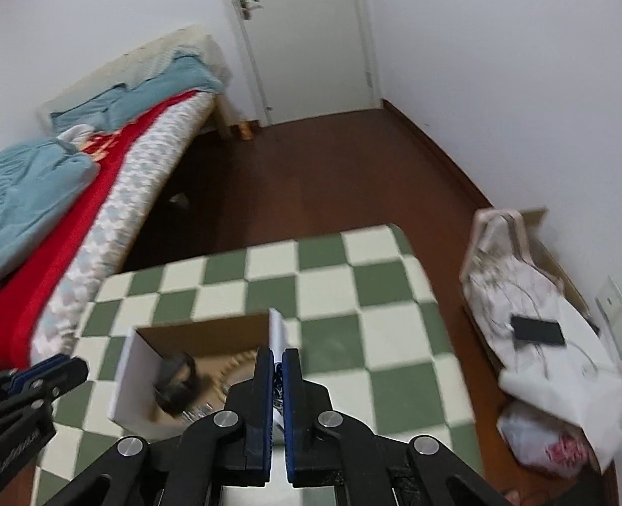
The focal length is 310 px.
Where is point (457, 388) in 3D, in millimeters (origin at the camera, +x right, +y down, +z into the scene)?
(155, 135, 272)

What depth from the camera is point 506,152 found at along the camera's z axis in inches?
32.88

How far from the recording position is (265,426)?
0.234ft

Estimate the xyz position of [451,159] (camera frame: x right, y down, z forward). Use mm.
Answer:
(658, -439, 1289)

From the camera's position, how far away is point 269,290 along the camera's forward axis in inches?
16.03

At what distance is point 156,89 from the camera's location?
4.916 ft

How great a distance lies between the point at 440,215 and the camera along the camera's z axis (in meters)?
1.145

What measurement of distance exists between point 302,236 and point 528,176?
0.824m

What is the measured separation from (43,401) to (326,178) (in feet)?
4.676

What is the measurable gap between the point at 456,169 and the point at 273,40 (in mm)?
1411

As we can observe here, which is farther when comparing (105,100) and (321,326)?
(105,100)

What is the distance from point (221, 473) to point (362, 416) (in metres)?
0.248

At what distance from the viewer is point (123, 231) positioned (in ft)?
2.110

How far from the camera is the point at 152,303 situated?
16.58 inches

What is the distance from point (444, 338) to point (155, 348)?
1.117ft

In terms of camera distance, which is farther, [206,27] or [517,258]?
[206,27]

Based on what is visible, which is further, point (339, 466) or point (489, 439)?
point (489, 439)

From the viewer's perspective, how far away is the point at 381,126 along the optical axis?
1846mm

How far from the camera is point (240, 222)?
1.280 metres

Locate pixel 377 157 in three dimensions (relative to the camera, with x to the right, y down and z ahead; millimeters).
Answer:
(351, -497, 1537)

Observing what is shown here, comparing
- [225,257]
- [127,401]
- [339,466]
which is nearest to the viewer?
[339,466]

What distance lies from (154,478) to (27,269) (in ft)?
2.411

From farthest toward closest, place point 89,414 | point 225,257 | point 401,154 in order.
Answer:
point 401,154, point 225,257, point 89,414
